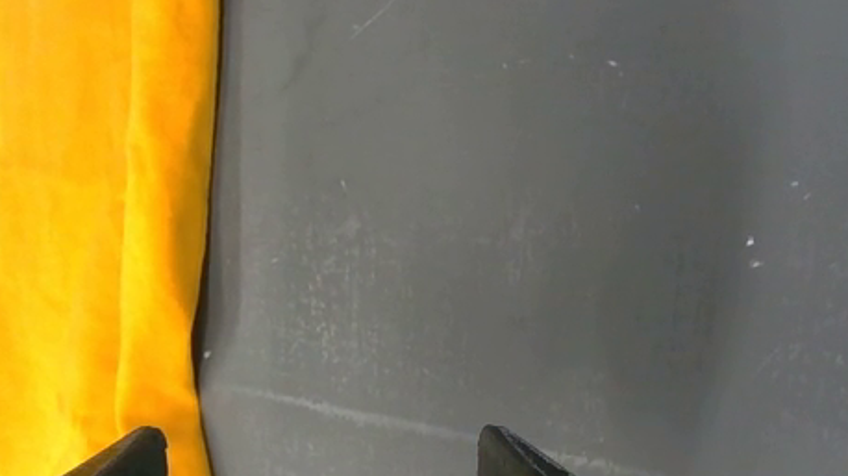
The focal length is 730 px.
<question>gripper to the orange cloth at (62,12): go left or go right?</question>
<answer>left</answer>
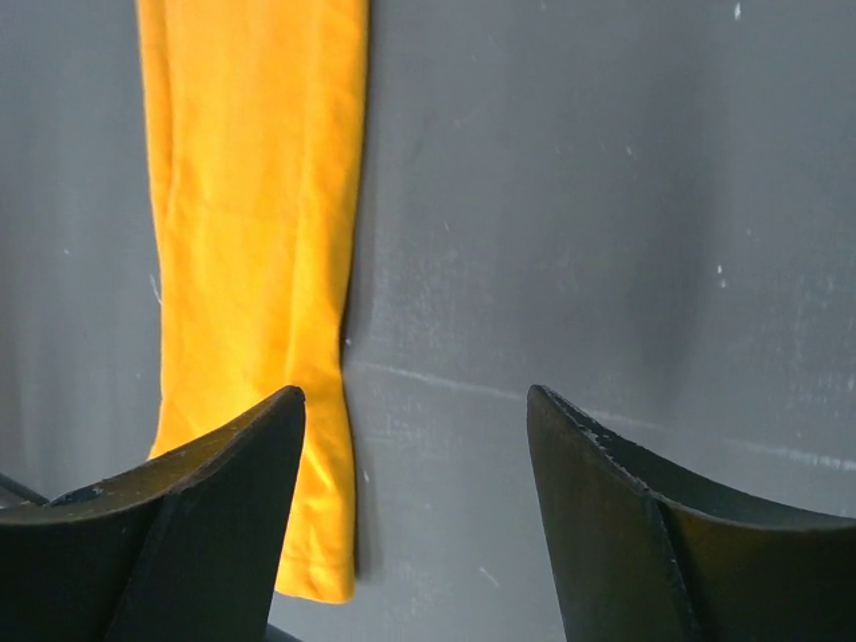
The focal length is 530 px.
<question>gripper to the orange cloth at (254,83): go left or go right?</question>
<answer>left</answer>
